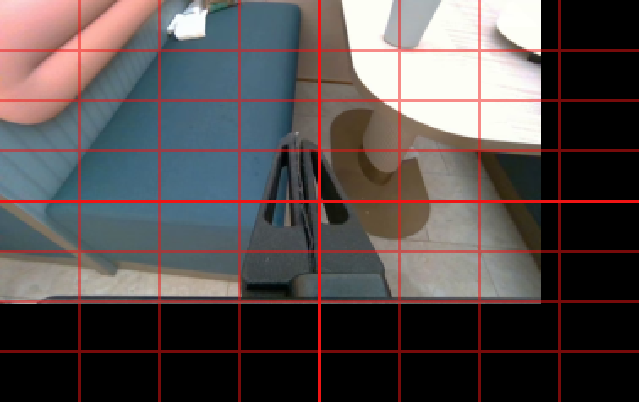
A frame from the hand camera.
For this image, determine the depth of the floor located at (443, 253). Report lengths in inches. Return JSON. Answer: {"estimate_in": 41.6}
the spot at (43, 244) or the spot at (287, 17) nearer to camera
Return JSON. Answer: {"estimate": "spot at (43, 244)"}
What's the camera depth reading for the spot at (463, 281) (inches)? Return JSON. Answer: {"estimate_in": 39.1}
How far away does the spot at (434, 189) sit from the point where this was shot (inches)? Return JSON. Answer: {"estimate_in": 48.8}
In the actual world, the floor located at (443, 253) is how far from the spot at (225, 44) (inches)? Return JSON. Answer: {"estimate_in": 45.1}
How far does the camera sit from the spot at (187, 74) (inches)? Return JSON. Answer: {"estimate_in": 35.2}
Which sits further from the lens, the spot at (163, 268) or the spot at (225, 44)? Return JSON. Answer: {"estimate": "spot at (225, 44)"}
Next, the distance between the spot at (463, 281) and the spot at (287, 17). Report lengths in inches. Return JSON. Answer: {"estimate_in": 48.9}
